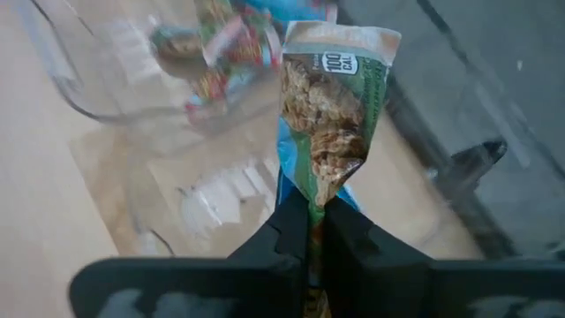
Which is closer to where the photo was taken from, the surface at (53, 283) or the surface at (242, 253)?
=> The surface at (242, 253)
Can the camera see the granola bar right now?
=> Yes
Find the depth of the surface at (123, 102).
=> ~26.8 centimetres
